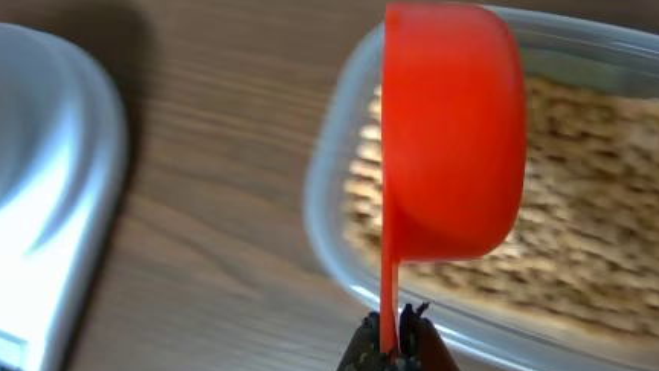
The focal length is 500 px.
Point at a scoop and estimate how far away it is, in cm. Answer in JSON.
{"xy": [452, 60], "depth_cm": 9.9}
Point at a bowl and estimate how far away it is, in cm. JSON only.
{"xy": [618, 60], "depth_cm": 17.8}
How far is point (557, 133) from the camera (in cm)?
19.3
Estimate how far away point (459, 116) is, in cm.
9.5
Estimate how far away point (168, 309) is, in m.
0.266
